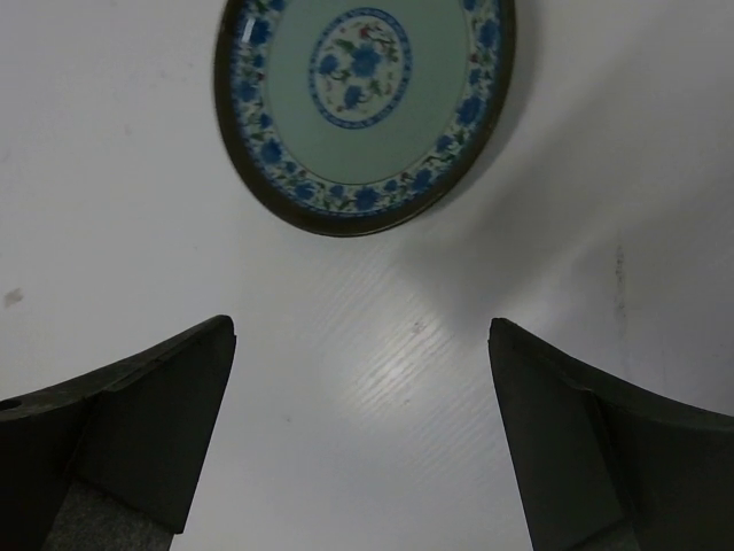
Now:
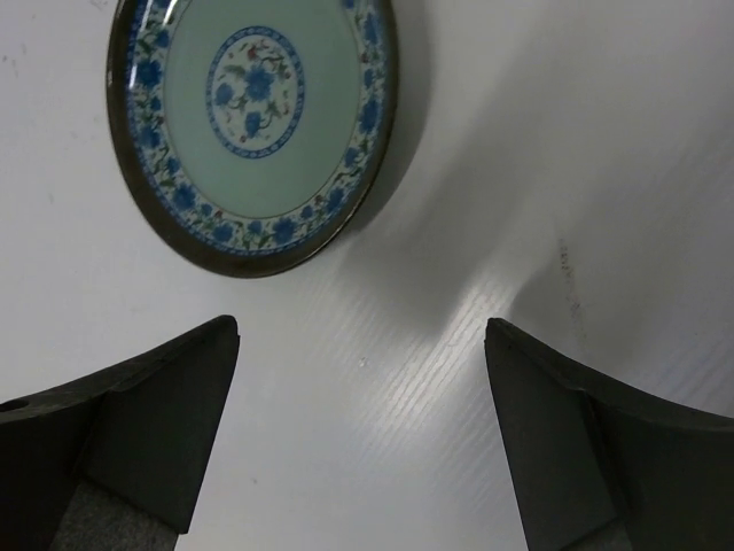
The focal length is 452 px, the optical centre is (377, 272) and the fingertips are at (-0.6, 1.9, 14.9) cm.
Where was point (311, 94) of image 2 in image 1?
[415, 80]
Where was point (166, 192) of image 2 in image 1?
[255, 144]
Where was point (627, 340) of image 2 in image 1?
[663, 341]
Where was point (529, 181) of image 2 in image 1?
[601, 191]
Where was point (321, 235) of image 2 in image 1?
[404, 210]
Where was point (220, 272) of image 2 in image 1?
[300, 226]
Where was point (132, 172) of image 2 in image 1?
[227, 120]
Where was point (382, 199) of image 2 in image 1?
[466, 185]
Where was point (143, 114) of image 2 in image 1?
[245, 68]
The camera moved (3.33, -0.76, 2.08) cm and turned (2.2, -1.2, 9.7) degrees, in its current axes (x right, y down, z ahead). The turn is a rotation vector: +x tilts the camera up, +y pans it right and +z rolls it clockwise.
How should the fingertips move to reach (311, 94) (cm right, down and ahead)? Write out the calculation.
Same point in image 1: (415, 80)
Lens distortion: small
With the camera's turn undone = (415, 80) rotated by (-2.2, 1.2, -9.7) degrees = (393, 96)
Shift in x = 393 - 311 = 82 px
Pixels from centre = 393 - 377 = 16 px
Depth = (focal length · move right - pixels from centre · move ahead) / shift = (452 · 3.33 - 16 · 2.08) / 82 = (1505.16 - 33.28) / 82 = 1471.88 / 82 = 17.9 cm
Right of the camera = (x - centre x) · depth / focal length = (311 - 377) · 17.9 / 452 = -2.6 cm
Down from the camera = (y - centre y) · depth / focal length = (94 - 272) · 17.9 / 452 = -7.0 cm
Offset = (right, down, depth) - fingertips = (-2.6, -7.0, 17.9) - (-0.6, 1.9, 14.9) = (-2.0, -8.9, 3.0) cm
Between the fingers? no
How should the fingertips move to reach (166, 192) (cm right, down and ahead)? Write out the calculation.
Same point in image 1: (255, 144)
Lens distortion: small
With the camera's turn undone = (255, 144) rotated by (-2.2, 1.2, -9.7) degrees = (248, 184)
Shift in x = 248 - 166 = 82 px
Pixels from centre = 248 - 377 = -129 px
Depth = (focal length · move right - pixels from centre · move ahead) / shift = (452 · 3.33 - (-129) · 2.08) / 82 = (1505.16 - (-268.32)) / 82 = 1773.48 / 82 = 21.6 cm
Right of the camera = (x - centre x) · depth / focal length = (166 - 377) · 21.6 / 452 = -10.1 cm
Down from the camera = (y - centre y) · depth / focal length = (192 - 272) · 21.6 / 452 = -3.8 cm
Offset = (right, down, depth) - fingertips = (-10.1, -3.8, 21.6) - (-0.6, 1.9, 14.9) = (-9.5, -5.7, 6.7) cm
Between the fingers? no
